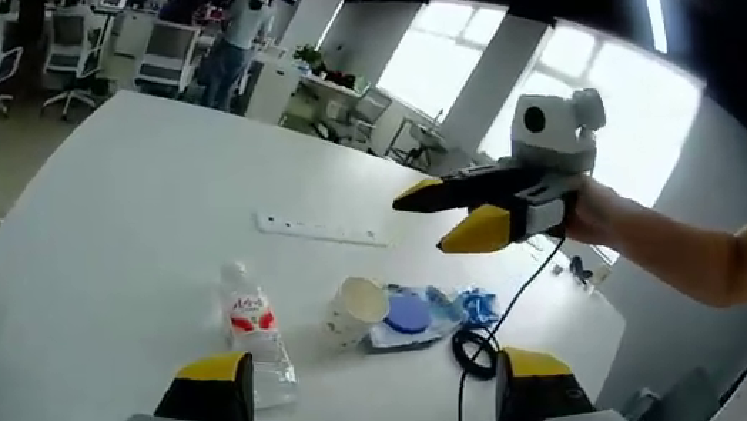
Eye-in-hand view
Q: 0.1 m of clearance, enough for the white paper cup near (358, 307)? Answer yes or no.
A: yes
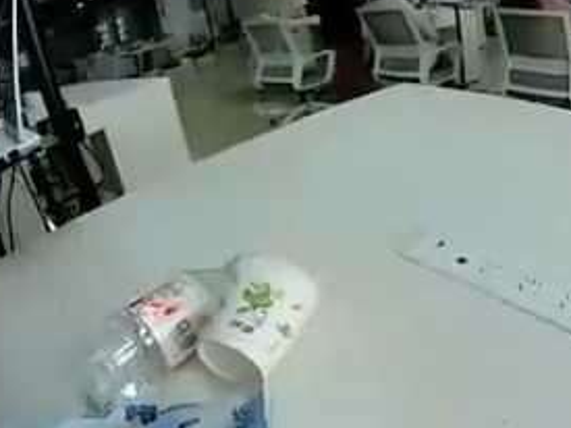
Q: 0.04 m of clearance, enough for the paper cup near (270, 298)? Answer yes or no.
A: no
